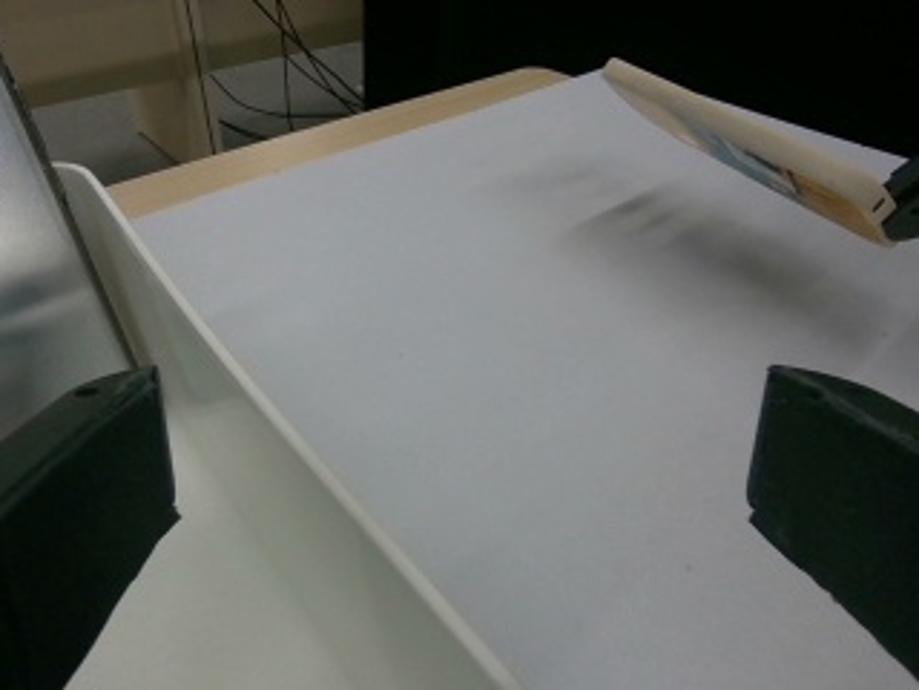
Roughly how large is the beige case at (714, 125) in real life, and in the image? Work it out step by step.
True size ≈ 15.8 cm
Edge pixels: (604, 67), (886, 215)
Apparent size = √((886 - 604)² + (215 - 67)²) = 318 px
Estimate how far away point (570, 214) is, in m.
0.414
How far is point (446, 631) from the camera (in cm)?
11.4
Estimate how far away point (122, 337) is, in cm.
25.8
